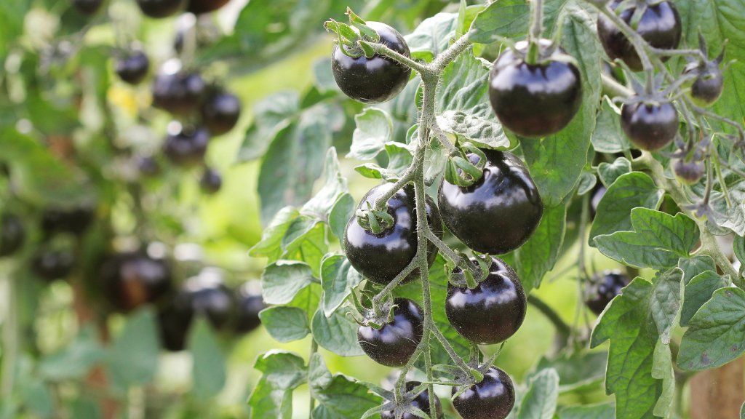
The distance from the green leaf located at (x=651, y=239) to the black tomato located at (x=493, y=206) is 9.3 cm.
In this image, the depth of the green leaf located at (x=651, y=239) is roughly 52.7 cm.
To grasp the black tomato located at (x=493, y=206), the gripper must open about 4.2 cm.
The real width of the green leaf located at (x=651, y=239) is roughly 2.7 cm.
